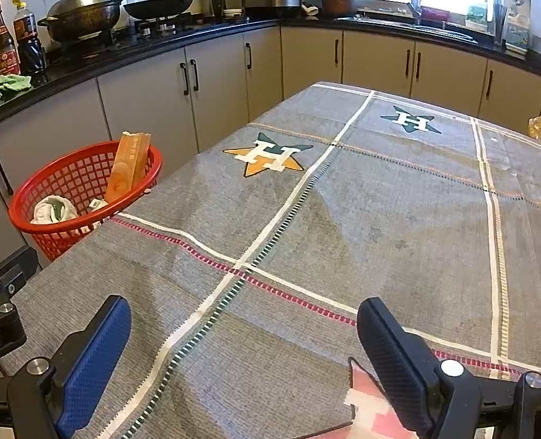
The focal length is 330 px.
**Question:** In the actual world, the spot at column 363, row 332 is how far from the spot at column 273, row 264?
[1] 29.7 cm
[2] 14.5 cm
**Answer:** [2]

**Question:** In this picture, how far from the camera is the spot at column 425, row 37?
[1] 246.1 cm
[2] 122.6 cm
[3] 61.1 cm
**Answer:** [2]

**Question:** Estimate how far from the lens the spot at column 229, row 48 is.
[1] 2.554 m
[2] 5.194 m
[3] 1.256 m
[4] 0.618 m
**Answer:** [3]

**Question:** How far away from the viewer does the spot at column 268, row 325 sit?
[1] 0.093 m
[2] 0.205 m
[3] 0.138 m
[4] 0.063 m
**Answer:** [2]

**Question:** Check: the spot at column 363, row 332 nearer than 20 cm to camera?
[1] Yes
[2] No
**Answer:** [1]

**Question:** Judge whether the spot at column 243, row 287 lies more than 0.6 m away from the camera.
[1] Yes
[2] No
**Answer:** [2]

